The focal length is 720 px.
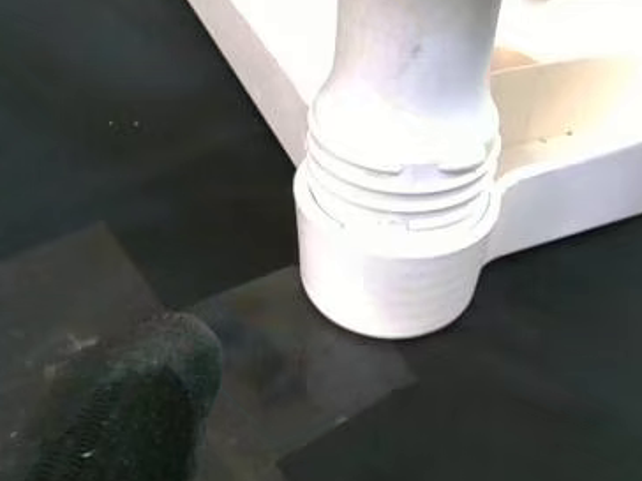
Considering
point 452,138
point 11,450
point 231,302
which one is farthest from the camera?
point 231,302

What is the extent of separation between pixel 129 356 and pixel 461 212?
0.368ft

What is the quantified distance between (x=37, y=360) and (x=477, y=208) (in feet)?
0.412

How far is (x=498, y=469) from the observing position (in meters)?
0.181

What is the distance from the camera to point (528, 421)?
7.51 inches

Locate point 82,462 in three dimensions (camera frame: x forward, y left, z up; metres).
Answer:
(0.068, 0.022, -0.020)

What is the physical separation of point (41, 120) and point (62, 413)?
0.228 metres

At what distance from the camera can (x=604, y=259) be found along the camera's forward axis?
0.774 ft

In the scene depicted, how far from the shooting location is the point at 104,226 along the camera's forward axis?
0.242 m

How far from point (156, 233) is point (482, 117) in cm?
11.9

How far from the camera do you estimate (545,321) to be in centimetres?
21.6

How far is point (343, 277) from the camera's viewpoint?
197 millimetres

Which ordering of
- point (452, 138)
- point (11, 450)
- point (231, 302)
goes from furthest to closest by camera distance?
1. point (231, 302)
2. point (452, 138)
3. point (11, 450)

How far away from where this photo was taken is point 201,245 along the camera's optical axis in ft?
0.778

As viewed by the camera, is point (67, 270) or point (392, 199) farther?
point (67, 270)

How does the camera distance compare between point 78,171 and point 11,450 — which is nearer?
point 11,450

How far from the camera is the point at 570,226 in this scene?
233 millimetres

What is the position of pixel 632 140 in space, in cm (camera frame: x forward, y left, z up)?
(21.3, -9.6, 3.1)

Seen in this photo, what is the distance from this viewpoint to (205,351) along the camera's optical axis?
0.328ft

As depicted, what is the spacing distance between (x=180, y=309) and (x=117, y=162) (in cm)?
7.3

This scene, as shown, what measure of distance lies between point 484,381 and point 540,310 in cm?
3.4

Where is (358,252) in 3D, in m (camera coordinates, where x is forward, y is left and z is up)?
(0.186, -0.010, -0.003)

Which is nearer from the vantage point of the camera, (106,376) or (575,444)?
(106,376)
